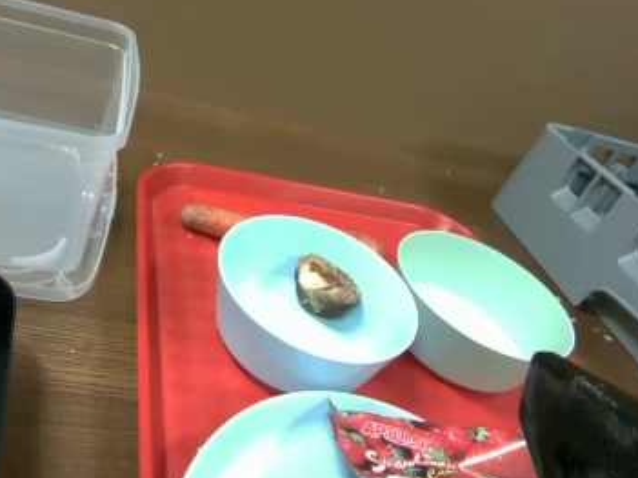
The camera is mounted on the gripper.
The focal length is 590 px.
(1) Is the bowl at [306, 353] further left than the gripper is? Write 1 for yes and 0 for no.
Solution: 0
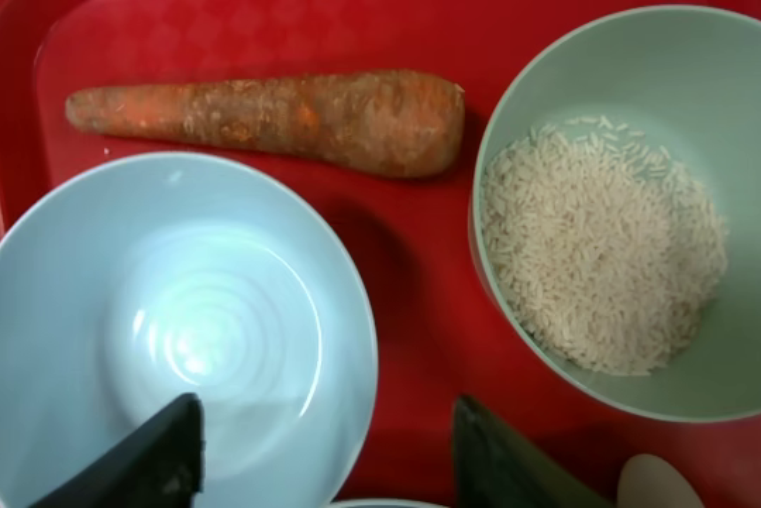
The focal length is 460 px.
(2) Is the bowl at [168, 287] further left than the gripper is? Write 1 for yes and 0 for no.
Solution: 1
